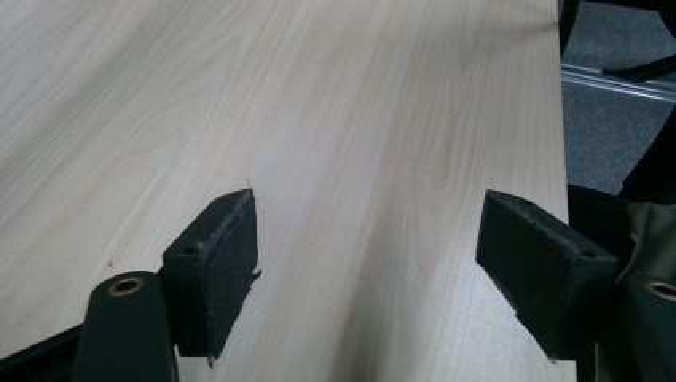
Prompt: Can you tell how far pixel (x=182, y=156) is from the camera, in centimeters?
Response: 20.7 cm

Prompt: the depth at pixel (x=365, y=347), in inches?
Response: 6.1 in

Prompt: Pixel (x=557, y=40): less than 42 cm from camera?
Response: Yes

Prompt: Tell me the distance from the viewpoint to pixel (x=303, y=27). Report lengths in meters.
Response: 0.272 m

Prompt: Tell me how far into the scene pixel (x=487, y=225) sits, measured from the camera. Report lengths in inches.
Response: 3.9 in

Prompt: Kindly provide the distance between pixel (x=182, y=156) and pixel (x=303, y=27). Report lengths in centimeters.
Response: 14.3 cm

